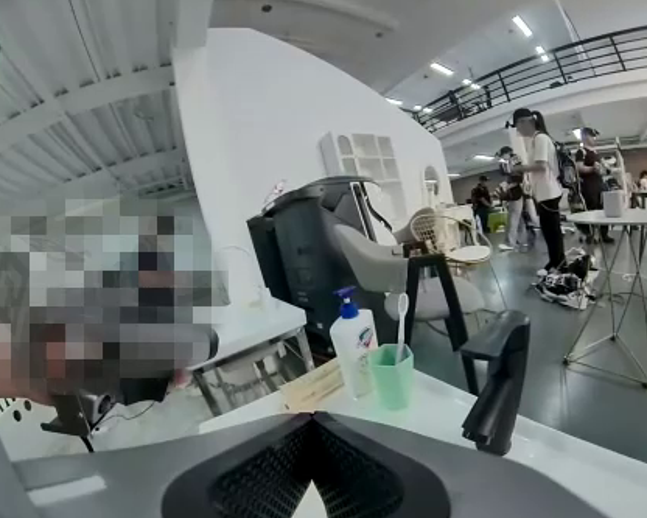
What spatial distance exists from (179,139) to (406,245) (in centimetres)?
292.5

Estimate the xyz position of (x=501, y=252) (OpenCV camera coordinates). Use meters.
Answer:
(2.600, -0.176, 3.019)

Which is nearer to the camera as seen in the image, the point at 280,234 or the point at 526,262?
the point at 280,234

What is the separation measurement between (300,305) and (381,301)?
0.507 metres

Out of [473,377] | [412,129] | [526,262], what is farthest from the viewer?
[412,129]

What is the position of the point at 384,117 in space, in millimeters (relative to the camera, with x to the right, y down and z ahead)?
(855, -2019, 3131)

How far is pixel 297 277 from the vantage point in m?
1.431

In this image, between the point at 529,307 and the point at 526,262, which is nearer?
the point at 529,307

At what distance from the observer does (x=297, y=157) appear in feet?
8.110

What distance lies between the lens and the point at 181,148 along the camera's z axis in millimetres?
2724

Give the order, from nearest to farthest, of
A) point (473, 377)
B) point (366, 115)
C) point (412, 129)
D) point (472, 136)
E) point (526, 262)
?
point (473, 377) < point (526, 262) < point (366, 115) < point (412, 129) < point (472, 136)

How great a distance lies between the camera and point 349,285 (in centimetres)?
124.7

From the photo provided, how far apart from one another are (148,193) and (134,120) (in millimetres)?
1871

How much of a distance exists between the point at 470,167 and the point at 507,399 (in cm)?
749.6

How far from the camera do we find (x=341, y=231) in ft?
3.106

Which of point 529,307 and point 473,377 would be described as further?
point 529,307

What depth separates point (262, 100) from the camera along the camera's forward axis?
7.519ft

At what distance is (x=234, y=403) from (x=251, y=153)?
7.164 feet

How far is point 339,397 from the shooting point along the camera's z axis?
0.388 meters

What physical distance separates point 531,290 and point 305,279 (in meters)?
1.850

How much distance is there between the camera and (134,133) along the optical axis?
86.61 inches

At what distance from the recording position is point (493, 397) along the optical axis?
158 millimetres

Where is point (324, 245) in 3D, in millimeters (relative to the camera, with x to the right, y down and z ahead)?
(4, -74, 1229)
